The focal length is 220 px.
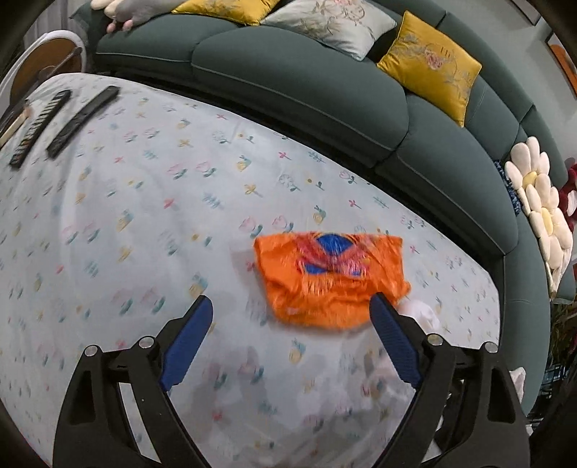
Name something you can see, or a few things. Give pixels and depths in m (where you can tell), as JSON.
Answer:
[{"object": "round side table", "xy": [47, 61]}, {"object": "flowered tablecloth", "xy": [144, 216], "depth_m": 0.174}, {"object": "orange snack wrapper", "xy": [332, 278], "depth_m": 0.184}]

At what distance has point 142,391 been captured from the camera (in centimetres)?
4.5

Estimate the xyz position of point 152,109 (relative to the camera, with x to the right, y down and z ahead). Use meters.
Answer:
(-0.185, -0.167, 0.223)

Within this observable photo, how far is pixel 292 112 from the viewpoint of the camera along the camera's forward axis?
0.563 metres

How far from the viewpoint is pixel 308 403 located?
0.493ft

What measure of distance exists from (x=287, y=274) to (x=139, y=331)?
133 millimetres

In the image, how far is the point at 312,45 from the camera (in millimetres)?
541

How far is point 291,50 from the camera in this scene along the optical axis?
505 mm

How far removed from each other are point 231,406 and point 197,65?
800mm

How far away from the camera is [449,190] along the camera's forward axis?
21.52 inches

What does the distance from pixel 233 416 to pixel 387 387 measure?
151 mm

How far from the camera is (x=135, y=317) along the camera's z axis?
0.140 m

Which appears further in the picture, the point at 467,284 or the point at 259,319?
the point at 467,284

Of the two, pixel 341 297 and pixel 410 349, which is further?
pixel 341 297

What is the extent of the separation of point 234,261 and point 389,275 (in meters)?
0.145

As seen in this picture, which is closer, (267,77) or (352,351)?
(352,351)

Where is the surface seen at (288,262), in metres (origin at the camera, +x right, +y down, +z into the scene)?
(-0.001, 0.023, 0.175)

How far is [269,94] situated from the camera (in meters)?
0.532
